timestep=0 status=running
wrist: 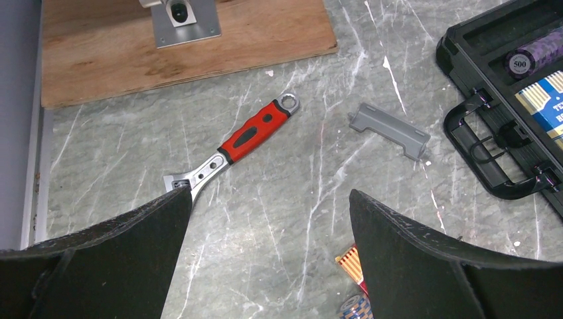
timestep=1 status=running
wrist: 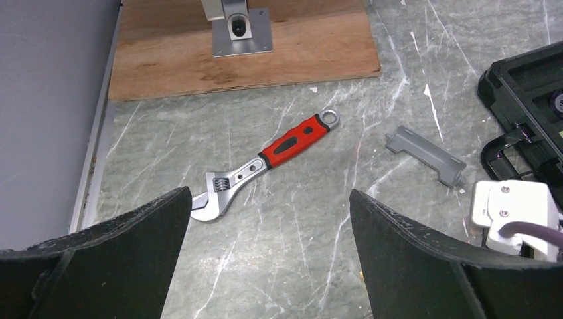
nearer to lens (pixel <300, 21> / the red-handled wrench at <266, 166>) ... the red-handled wrench at <266, 166>
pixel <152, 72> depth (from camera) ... 469 millimeters
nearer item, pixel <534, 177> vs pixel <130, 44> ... pixel <534, 177>
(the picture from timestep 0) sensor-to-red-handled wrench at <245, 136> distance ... 385 millimeters
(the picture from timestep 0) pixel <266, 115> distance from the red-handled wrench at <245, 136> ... 42 millimeters
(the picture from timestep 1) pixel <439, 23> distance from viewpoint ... 498 millimeters
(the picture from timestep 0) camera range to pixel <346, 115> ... 410 millimeters
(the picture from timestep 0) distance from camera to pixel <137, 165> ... 391 millimeters
